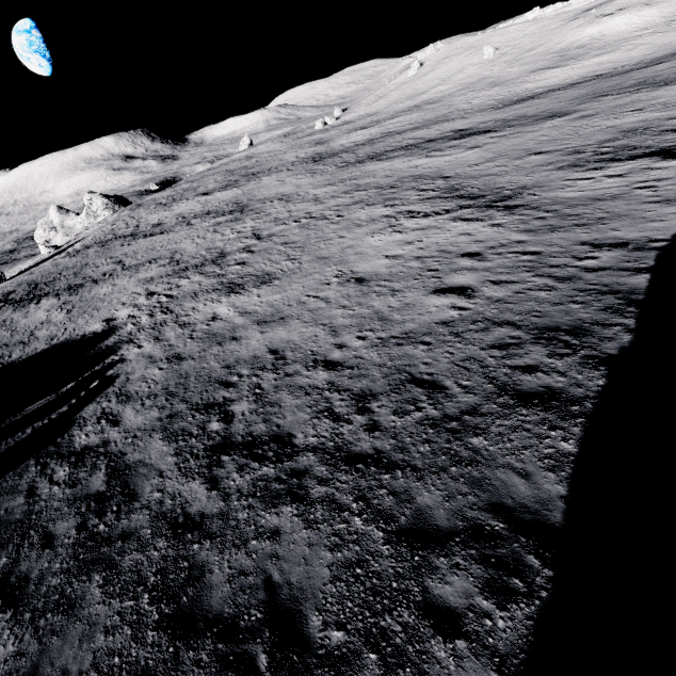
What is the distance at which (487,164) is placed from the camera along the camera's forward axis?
25537 millimetres

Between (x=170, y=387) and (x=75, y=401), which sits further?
(x=75, y=401)

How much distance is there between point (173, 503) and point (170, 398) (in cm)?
488

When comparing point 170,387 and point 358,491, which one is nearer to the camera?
point 358,491

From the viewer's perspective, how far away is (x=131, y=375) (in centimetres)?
1435

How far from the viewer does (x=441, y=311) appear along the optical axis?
38.9 ft

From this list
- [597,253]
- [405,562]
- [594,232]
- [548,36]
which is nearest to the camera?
[405,562]

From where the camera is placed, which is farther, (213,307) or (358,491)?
(213,307)

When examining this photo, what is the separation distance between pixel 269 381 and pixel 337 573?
6.72 m

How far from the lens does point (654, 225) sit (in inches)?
492

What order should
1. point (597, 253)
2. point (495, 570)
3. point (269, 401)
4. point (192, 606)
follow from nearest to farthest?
point (495, 570) < point (192, 606) < point (269, 401) < point (597, 253)

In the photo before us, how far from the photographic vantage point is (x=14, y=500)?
975cm

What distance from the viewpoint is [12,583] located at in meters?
7.49

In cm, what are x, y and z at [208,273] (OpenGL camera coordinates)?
(-866, 431, -2277)

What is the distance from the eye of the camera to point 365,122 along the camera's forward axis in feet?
254

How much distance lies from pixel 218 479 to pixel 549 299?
428 inches

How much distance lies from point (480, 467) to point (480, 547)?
1537 millimetres

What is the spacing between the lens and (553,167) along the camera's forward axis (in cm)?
2102

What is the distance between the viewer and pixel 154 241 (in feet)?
120

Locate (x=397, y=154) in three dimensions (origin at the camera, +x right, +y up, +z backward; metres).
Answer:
(6.77, 21.12, -39.07)

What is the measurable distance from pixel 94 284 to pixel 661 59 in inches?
2714

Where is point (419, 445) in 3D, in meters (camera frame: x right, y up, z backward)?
(1.77, -2.33, -7.42)

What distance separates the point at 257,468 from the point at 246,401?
291 centimetres
